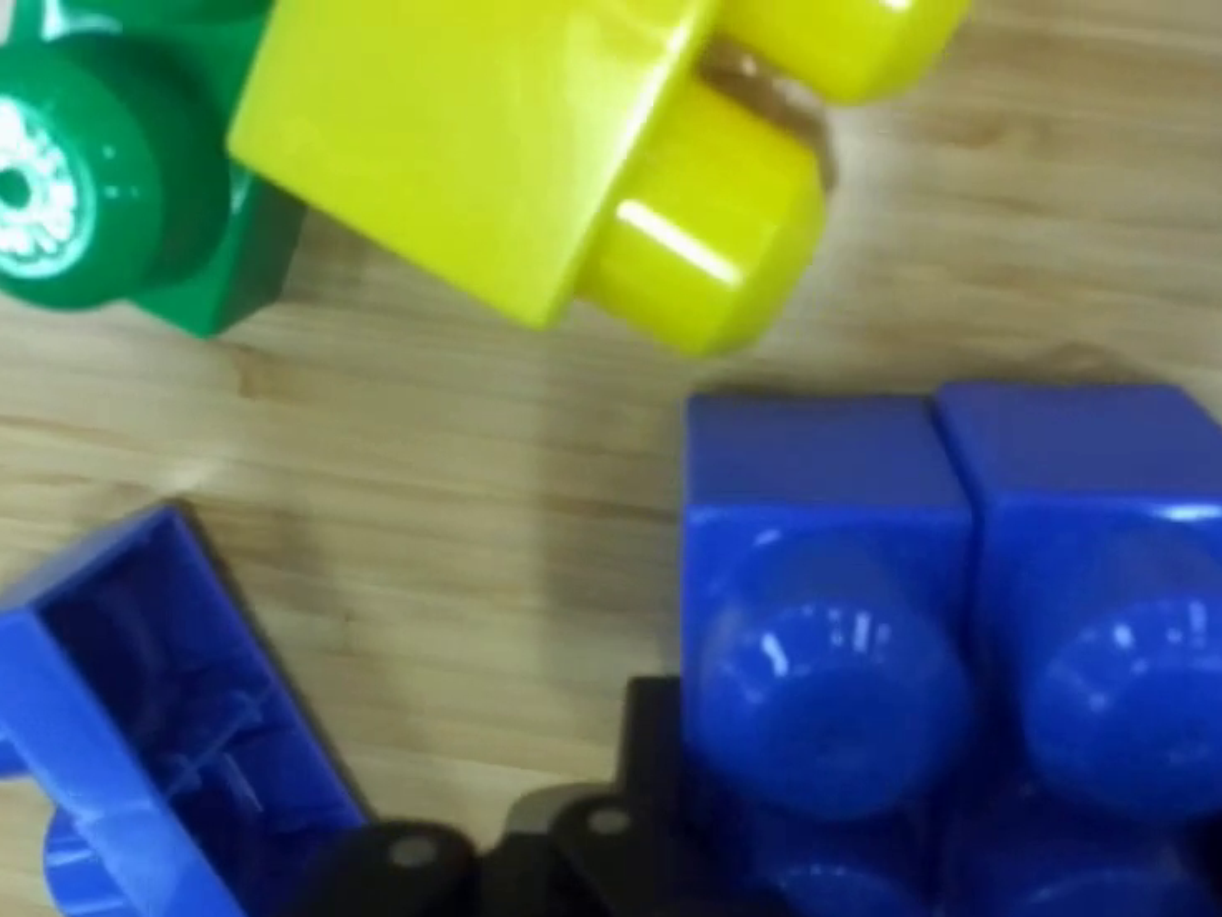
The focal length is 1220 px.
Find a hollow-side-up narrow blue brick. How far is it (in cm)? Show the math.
Pixel: (191, 728)
Opposite edges: (43, 846), (291, 691)
Size in the image = sqrt((291 - 43)^2 + (846 - 691)^2) = 292 px
True size: about 4.3 cm
Distance = focal length * true size / size in the image = 1220 * 4.3 / 292 = 18.0 cm
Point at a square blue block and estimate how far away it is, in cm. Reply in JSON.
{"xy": [831, 665], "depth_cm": 12.3}
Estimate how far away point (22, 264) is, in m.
0.127
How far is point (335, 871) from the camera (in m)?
0.111
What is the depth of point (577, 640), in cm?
18.6
